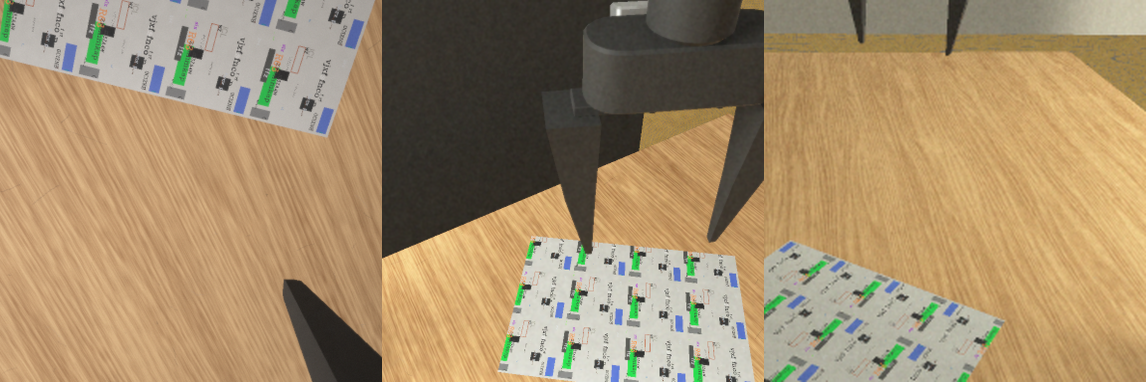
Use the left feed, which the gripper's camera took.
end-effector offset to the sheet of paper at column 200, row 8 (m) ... 0.033 to the right, 0.085 up, 0.275 forward
